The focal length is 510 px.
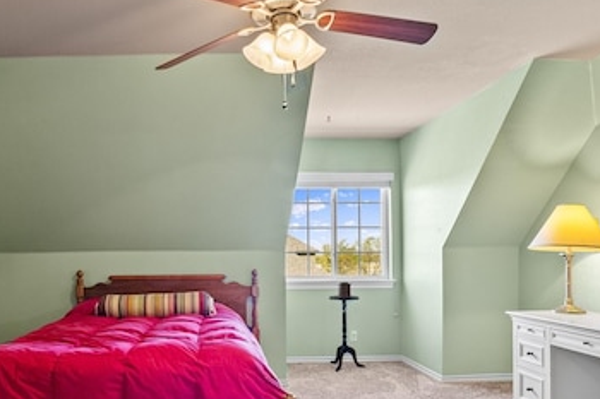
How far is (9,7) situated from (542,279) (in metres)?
4.28

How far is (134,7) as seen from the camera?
101 inches

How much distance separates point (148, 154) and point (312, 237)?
224 centimetres

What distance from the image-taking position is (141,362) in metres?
2.08

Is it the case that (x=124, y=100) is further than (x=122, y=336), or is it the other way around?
(x=124, y=100)

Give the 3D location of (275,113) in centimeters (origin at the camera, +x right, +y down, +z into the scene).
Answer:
(-18, -57, 357)

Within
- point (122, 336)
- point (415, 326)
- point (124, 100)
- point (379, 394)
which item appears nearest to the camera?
point (122, 336)

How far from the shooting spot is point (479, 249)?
4.67 meters

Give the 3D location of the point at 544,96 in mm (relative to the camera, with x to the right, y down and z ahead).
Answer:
(1627, -666, 3730)

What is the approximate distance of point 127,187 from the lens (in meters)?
3.75

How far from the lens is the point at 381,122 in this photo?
481 cm

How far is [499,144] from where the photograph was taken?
12.9ft

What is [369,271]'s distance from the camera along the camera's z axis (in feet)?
17.7

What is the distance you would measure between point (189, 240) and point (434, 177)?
225 cm

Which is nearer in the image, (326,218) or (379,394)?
(379,394)

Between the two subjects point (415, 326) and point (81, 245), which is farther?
point (415, 326)

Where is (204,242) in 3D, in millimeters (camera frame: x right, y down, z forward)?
(-796, 362, 4150)

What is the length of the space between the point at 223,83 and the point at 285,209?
3.75ft

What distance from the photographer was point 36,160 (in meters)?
3.52

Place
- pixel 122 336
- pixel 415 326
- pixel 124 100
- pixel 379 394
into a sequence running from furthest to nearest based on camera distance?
pixel 415 326 > pixel 379 394 > pixel 124 100 > pixel 122 336

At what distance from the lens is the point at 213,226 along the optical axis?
4.06m

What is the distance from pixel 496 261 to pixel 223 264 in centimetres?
243

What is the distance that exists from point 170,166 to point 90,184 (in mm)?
617
